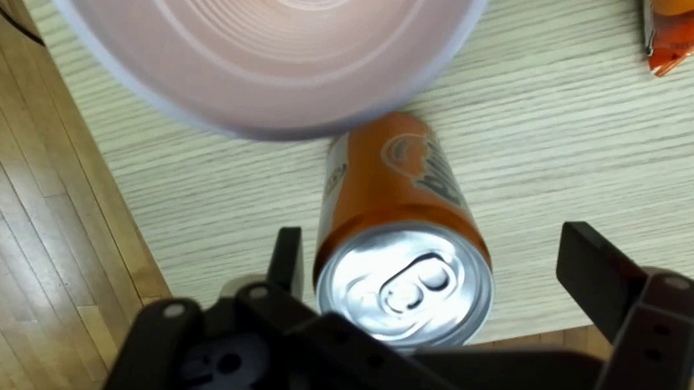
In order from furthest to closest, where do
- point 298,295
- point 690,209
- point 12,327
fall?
point 12,327, point 690,209, point 298,295

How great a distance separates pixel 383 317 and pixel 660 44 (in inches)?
6.20

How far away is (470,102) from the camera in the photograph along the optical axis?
8.60 inches

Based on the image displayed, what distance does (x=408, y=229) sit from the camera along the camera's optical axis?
131 mm

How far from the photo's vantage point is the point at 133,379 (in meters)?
0.088

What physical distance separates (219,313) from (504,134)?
161 millimetres

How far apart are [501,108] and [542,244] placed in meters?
0.078

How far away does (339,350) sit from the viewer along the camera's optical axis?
0.089m

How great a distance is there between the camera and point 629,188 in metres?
0.234

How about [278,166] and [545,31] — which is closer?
[545,31]

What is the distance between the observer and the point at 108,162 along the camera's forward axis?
0.785 ft

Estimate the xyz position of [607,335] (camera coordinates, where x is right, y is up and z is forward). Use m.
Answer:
(0.072, -0.039, 0.135)

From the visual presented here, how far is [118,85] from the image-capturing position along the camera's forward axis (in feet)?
0.728

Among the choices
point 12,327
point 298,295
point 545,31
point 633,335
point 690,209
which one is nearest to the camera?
point 633,335

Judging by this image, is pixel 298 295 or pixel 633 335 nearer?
pixel 633 335

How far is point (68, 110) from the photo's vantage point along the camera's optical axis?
1.008 metres

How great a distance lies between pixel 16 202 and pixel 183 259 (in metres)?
1.089

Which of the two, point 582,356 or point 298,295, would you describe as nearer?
point 582,356

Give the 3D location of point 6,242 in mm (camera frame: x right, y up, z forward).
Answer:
(-832, -117, 1161)

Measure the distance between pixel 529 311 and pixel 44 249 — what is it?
4.064 ft

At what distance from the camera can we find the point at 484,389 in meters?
0.088

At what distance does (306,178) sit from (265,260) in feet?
0.186

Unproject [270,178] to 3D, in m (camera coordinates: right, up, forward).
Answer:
(-0.039, 0.009, 0.242)
